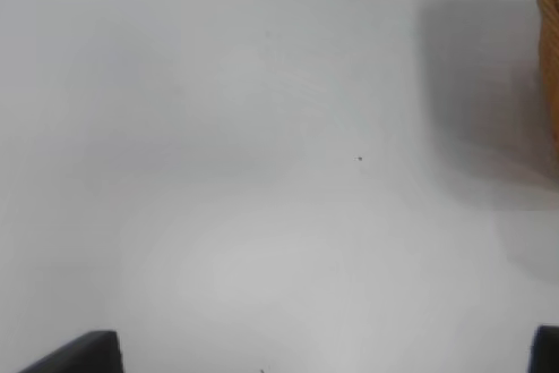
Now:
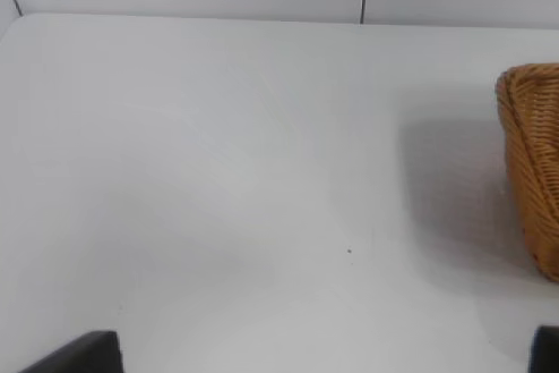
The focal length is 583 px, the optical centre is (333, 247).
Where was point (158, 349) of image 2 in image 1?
[154, 264]
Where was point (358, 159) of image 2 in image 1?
[371, 46]
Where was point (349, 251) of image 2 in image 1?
[359, 155]
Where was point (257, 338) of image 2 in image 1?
[259, 253]
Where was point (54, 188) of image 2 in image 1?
[31, 79]
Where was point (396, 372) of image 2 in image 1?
[407, 291]
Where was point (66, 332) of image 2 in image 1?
[54, 244]
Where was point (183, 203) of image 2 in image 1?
[176, 98]
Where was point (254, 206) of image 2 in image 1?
[254, 103]
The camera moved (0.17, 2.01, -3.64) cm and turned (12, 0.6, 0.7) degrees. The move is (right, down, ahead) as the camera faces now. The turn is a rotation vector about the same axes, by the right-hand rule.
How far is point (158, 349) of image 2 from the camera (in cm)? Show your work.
In image 1: (154, 264)
Lens distortion: small
Corrected for the turn = (154, 264) rotated by (-12, -0.6, -0.7) degrees = (143, 391)
Parallax in y = 391 - 349 = 42 px
Pixels from centre = 391 - 247 = 144 px
Depth = (focal length × move down - pixels from centre × move ahead) / parallax = (583 × 2.01 - 144 × (-3.64)) / 42 = (1171.83 - (-524.16)) / 42 = 1695.99 / 42 = 40.4 cm
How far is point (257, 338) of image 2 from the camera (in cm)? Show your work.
In image 1: (259, 253)
Lens distortion: small
Corrected for the turn = (259, 253) rotated by (-12, -0.6, -0.7) degrees = (252, 378)
Parallax in y = 378 - 338 = 40 px
Pixels from centre = 378 - 247 = 131 px
Depth = (focal length × move down - pixels from centre × move ahead) / parallax = (583 × 2.01 - 131 × (-3.64)) / 40 = (1171.83 - (-476.84)) / 40 = 1648.67 / 40 = 41.2 cm
